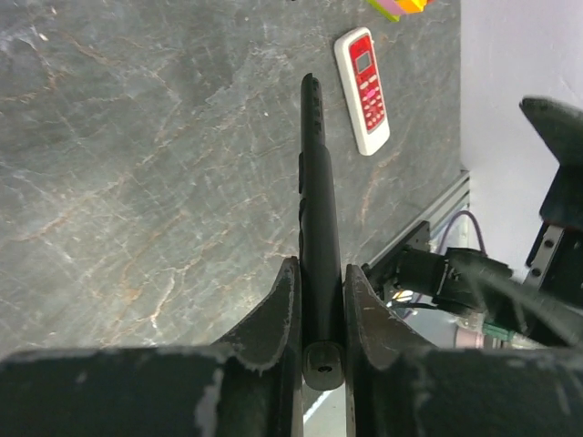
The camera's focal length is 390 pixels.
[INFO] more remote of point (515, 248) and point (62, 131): point (515, 248)
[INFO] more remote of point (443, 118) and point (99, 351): point (443, 118)
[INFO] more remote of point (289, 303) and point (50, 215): point (50, 215)
